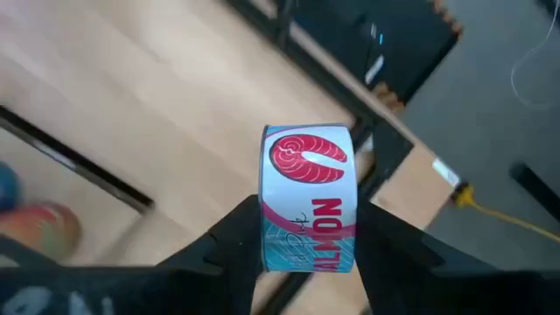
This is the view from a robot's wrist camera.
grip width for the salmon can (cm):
3
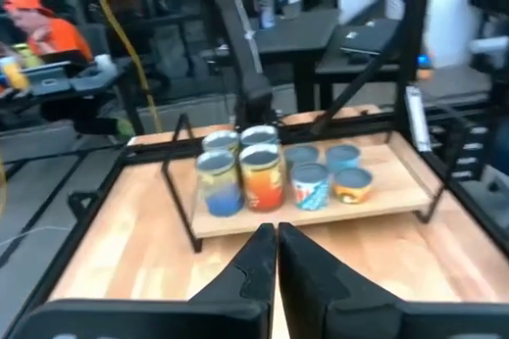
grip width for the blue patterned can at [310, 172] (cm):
6
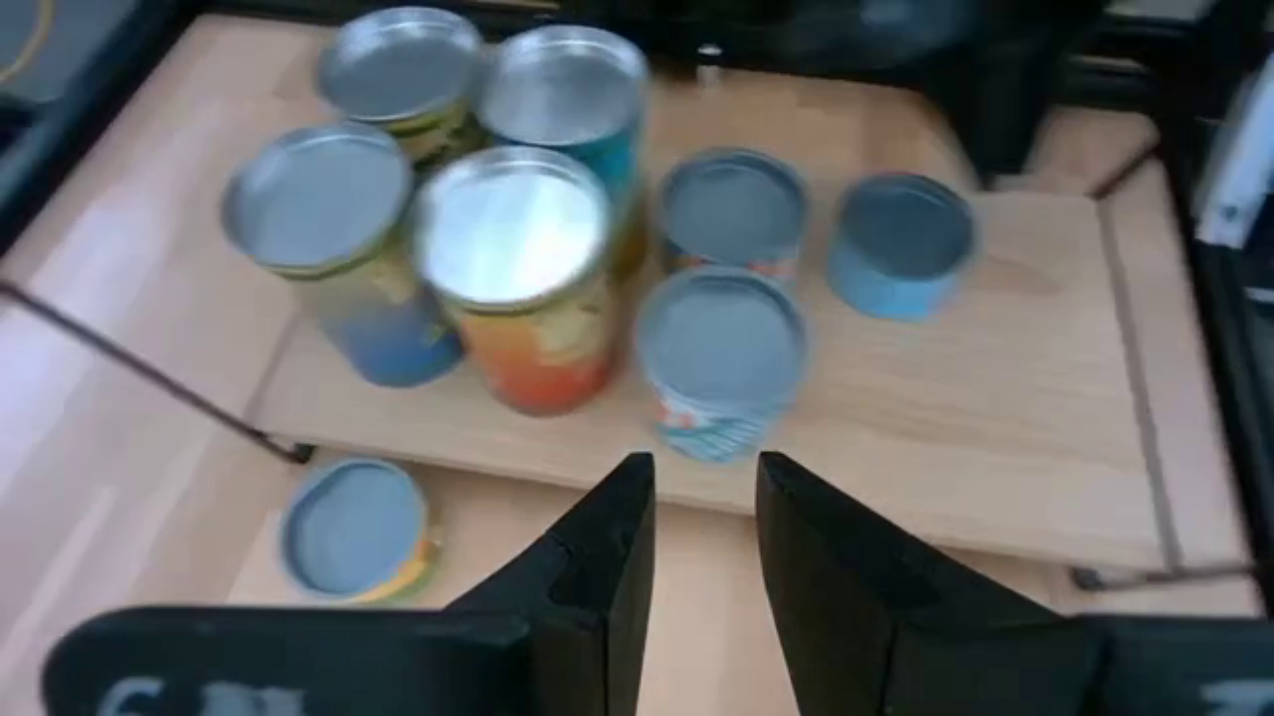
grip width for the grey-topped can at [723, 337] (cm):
6
